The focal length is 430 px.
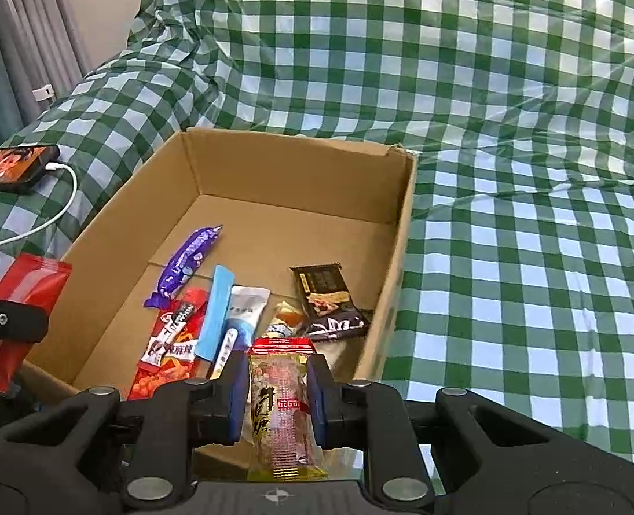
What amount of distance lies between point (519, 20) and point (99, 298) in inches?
27.92

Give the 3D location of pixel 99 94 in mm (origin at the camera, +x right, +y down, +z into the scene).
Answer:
(-308, -237, 535)

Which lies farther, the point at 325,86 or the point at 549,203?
the point at 325,86

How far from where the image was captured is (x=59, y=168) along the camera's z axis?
40.2 centimetres

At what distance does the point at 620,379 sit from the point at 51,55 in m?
1.24

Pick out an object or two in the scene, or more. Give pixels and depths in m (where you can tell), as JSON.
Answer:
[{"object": "white sachet", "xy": [245, 308], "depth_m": 0.416}, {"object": "clear-wrapped snack bar", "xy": [280, 407]}, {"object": "purple bar", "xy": [184, 265], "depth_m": 0.438}, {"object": "bed", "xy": [543, 106], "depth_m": 0.604}, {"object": "dark chocolate bar", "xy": [329, 302], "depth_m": 0.375}, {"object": "light blue stick", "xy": [216, 314], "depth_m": 0.405}]

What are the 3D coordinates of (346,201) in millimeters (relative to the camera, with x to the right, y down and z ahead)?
(34, -65, 495)

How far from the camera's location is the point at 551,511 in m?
0.05

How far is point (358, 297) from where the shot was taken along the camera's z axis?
0.42 metres

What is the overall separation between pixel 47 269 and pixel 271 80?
1.973 ft

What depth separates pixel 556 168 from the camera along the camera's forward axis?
0.59 meters

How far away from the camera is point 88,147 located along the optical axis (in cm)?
47.4

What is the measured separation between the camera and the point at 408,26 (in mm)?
616

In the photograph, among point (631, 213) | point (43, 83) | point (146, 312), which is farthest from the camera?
point (43, 83)

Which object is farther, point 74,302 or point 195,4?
point 195,4

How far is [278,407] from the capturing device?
0.381 ft

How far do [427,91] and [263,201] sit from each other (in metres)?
0.34

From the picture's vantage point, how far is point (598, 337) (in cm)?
39.2
